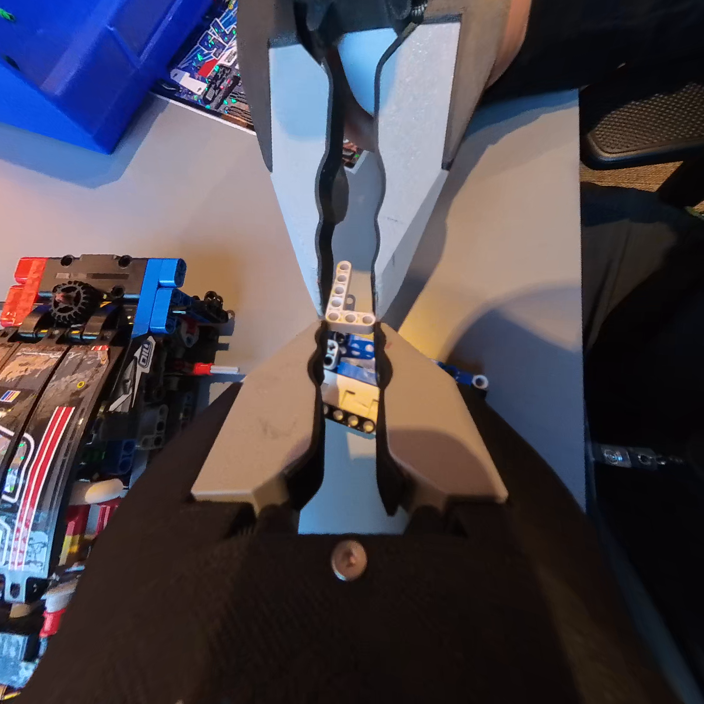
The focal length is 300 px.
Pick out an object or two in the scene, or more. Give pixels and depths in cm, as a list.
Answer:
- blue bin (67, 56): 18.1 cm
- white L-shaped beam (350, 317): 14.0 cm
- printed sheet (213, 71): 23.5 cm

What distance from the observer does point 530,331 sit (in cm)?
17.2

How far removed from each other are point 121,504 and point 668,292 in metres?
0.32

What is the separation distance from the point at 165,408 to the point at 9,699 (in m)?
0.13

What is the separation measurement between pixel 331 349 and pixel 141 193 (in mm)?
190

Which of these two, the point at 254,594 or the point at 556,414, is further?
the point at 556,414

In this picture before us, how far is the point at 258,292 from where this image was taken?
0.19 m

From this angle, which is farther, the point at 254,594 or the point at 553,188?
the point at 553,188

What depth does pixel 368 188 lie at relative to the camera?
0.660 feet

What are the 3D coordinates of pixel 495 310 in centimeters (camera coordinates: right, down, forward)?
(8.5, -2.5, 17.6)

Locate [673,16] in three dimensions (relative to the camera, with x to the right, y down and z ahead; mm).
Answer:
(180, -188, 166)

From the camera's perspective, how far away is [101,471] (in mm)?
128

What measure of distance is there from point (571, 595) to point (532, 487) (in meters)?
0.02

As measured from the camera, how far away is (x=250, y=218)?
0.20m

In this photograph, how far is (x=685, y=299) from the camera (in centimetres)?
19.3

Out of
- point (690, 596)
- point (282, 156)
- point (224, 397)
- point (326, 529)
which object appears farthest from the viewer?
point (690, 596)

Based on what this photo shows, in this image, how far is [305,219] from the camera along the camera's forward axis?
12.7 centimetres

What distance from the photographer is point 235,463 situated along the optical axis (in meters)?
0.07
